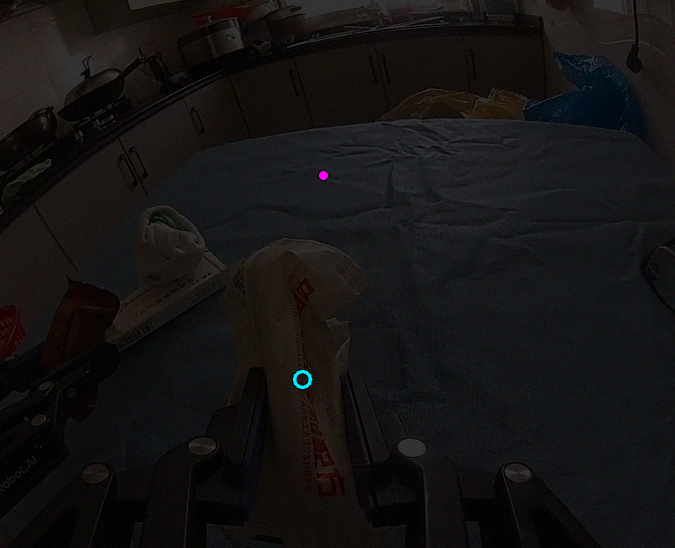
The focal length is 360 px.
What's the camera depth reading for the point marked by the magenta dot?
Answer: 36.7 cm
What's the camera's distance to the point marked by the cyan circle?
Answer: 10.3 cm
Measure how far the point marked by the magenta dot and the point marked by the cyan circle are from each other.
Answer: 29.7 cm
